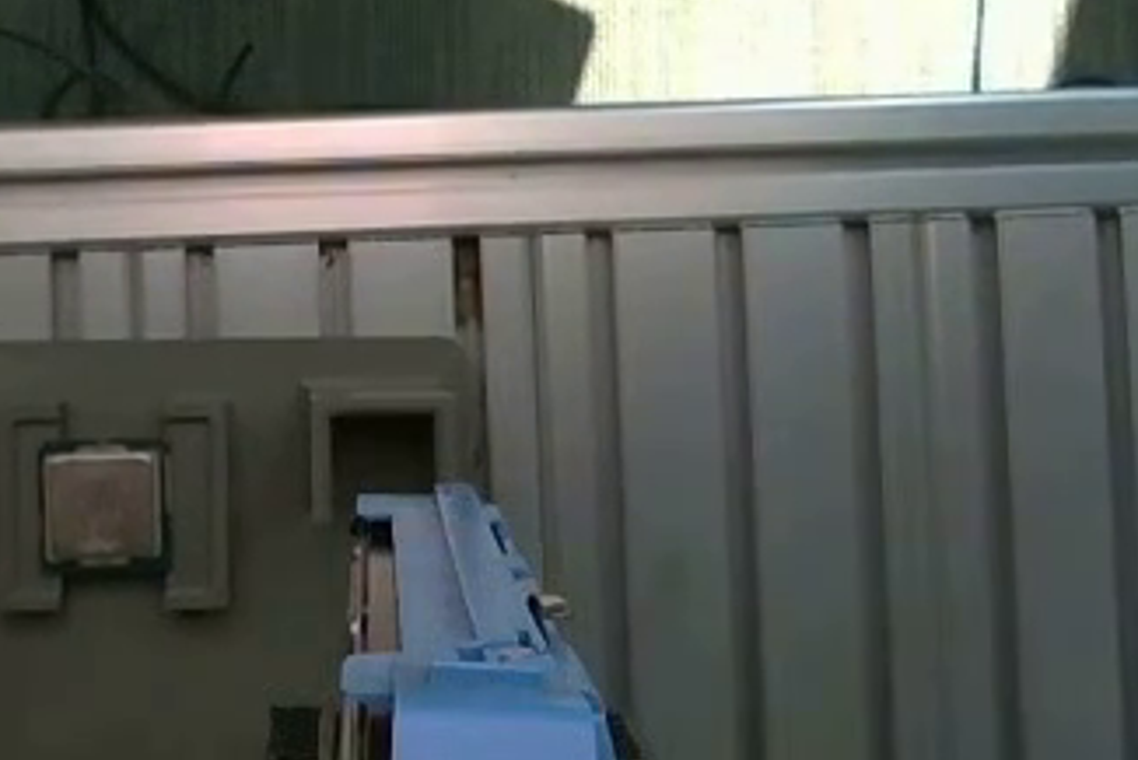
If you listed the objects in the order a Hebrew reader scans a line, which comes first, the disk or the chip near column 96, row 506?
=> the disk
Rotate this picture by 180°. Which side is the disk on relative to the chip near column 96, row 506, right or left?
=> left
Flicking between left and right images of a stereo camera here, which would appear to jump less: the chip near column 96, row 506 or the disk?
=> the chip
